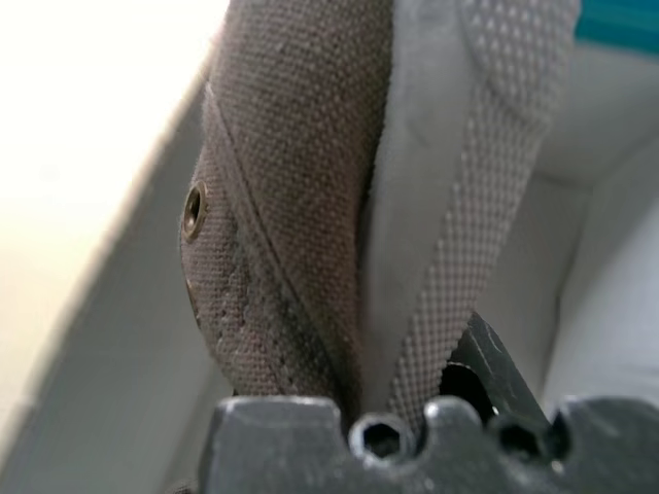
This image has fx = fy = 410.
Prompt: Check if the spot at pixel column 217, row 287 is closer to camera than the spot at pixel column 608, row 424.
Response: Nope.

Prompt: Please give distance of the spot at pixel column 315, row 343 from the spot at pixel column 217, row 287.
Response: Roughly 21 mm.

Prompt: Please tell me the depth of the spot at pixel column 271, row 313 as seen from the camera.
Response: Roughly 63 mm.

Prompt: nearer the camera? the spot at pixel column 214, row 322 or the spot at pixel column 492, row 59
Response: The spot at pixel column 492, row 59.

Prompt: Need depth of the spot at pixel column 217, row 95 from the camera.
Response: Roughly 67 mm.

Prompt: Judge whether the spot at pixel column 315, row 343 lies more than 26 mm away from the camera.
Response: Yep.

